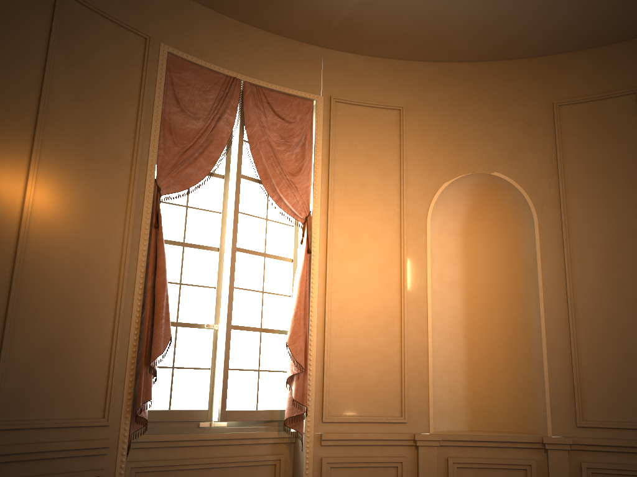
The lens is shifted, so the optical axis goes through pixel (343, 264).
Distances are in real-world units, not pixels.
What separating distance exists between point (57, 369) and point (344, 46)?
356 cm

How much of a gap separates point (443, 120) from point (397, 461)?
9.88 feet

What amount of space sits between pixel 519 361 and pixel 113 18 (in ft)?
13.8

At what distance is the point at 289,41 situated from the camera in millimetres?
4900

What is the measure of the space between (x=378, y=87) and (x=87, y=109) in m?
2.54

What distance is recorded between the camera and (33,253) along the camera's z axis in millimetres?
3296

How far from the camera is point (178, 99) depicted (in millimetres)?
4180

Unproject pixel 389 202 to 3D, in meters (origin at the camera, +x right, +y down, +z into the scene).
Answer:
(0.40, -0.54, 4.86)

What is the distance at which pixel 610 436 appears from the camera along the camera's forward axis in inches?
167

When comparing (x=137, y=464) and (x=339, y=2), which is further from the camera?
(x=339, y=2)

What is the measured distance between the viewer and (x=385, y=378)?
4512mm

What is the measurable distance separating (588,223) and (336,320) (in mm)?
2269

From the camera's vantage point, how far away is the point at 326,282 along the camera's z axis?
14.9 feet

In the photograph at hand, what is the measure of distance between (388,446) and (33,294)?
2.78 meters

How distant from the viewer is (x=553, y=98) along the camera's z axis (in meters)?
4.98

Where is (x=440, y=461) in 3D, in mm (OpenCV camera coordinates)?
(769, 1580, 4413)

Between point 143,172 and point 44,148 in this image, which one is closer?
point 44,148

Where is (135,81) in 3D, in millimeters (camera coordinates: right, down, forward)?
(-1510, -1325, 3992)

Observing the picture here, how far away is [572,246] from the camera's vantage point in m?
4.65

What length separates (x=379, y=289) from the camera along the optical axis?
4.67 meters

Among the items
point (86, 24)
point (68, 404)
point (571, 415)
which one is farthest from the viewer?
point (571, 415)

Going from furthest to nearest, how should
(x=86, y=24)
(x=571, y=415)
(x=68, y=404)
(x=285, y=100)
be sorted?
(x=285, y=100), (x=571, y=415), (x=86, y=24), (x=68, y=404)

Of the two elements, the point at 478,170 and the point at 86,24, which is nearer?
the point at 86,24
